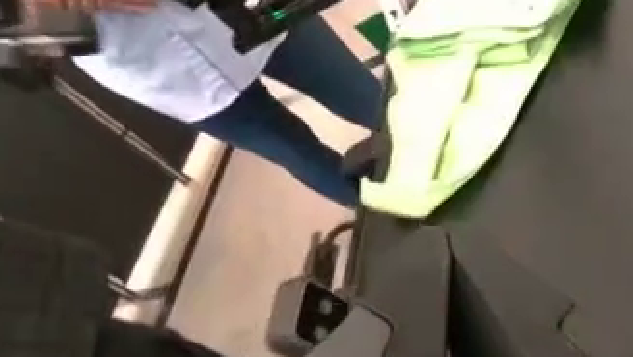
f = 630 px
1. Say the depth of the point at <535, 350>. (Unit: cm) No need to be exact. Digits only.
6
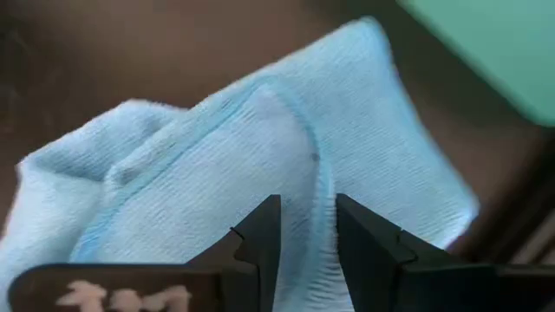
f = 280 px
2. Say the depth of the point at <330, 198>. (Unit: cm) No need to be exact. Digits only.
11
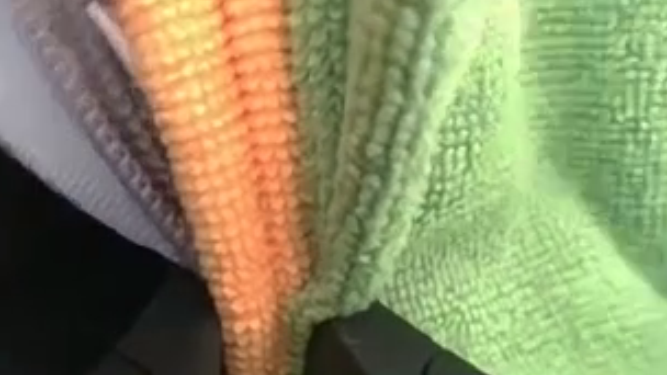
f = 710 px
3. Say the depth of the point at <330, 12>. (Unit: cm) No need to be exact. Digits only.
9
